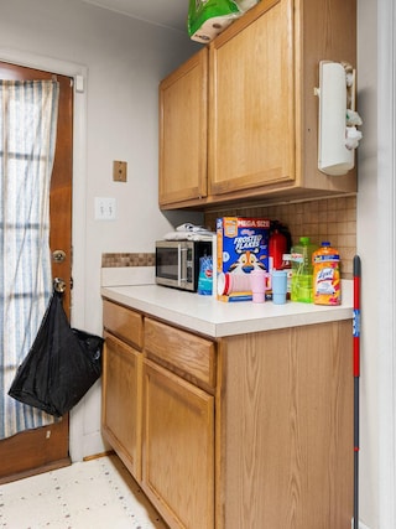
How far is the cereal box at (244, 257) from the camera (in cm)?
178.5
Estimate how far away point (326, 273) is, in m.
1.560
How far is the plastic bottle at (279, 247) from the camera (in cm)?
188.9
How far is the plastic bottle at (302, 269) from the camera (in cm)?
171.2
